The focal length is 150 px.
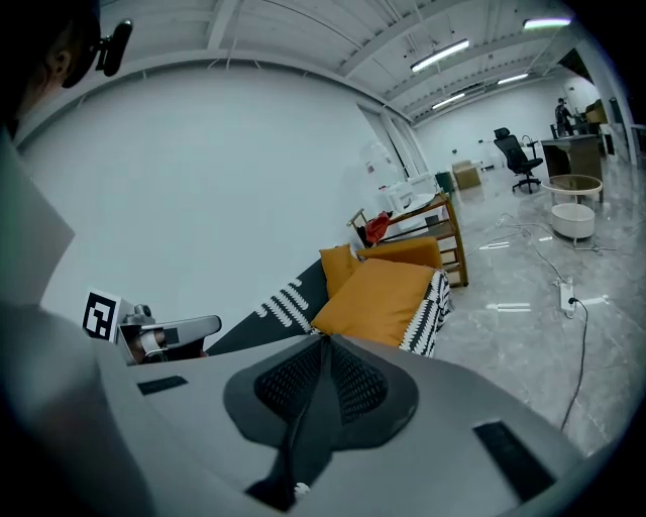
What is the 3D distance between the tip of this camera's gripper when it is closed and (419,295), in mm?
613

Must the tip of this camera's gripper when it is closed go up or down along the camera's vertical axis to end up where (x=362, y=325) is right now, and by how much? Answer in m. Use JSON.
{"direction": "down", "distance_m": 0.192}

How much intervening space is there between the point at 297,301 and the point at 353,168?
137.5 cm

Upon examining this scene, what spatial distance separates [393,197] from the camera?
3.169 ft

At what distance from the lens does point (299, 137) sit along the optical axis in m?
1.047

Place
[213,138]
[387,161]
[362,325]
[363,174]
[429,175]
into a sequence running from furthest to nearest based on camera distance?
[429,175], [363,174], [387,161], [213,138], [362,325]

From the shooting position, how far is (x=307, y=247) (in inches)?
38.93

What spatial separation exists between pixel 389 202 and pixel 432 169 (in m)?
4.335

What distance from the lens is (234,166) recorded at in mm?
746

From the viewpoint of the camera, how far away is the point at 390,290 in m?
0.602

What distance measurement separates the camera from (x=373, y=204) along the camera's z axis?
1.502m

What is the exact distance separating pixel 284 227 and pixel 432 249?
85.2 cm

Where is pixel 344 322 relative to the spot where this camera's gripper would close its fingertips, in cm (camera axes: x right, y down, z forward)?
(8.3, 19.9, 45.5)

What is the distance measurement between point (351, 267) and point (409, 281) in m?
0.324

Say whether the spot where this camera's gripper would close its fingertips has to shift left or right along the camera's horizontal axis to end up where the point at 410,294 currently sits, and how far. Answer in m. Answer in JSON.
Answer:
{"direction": "right", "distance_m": 0.350}

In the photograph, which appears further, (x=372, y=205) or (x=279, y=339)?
(x=372, y=205)

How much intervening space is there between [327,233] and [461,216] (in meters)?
2.183

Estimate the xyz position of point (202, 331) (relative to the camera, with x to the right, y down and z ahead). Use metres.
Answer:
(-0.156, 0.094, 0.151)

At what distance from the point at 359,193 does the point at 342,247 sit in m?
0.814

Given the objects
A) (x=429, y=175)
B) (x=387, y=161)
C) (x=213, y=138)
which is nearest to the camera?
(x=213, y=138)

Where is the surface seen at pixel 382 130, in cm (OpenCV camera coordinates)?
(119.5, -266.8, 253.2)

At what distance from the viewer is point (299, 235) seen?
0.963 m

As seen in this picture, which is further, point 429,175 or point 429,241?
point 429,175

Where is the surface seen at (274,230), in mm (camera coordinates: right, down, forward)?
(-302, -160, 866)

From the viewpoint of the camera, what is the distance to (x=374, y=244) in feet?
3.939

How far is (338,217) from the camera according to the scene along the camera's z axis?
118.9 cm

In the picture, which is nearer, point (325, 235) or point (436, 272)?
point (436, 272)
